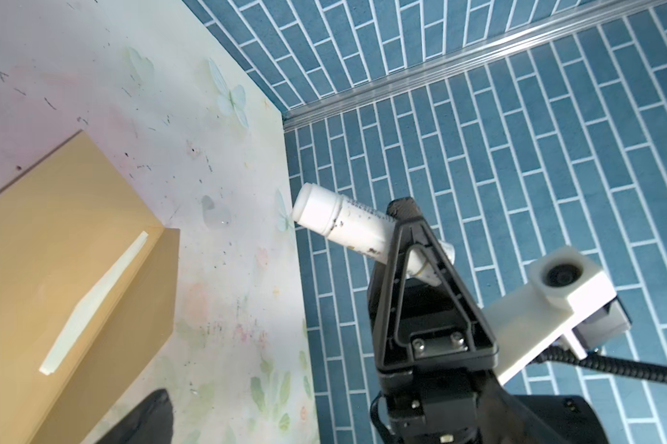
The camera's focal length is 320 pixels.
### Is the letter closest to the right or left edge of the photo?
left

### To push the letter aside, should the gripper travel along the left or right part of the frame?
left

